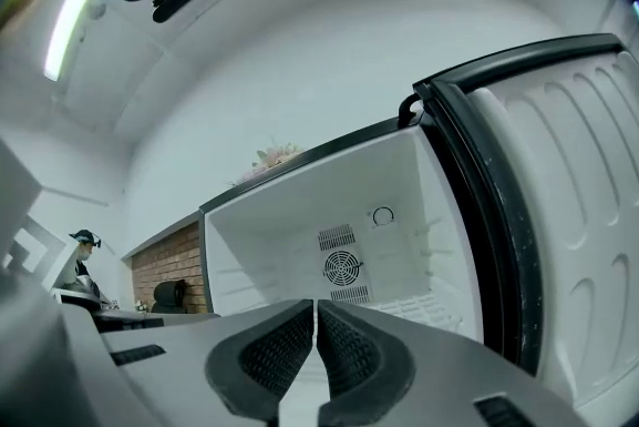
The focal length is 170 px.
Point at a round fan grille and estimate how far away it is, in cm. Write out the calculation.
Location: (342, 266)
Edges: (326, 260), (357, 276)
Span in pixels = sqrt((357 - 326)^2 + (276 - 260)^2) = 35 px
True span: about 8.4 cm
Depth = focal length * true span / span in pixels = 170 * 8.4 / 35 = 40.8 cm
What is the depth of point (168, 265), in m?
1.062
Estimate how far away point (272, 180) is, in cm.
24.4
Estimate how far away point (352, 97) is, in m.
0.573
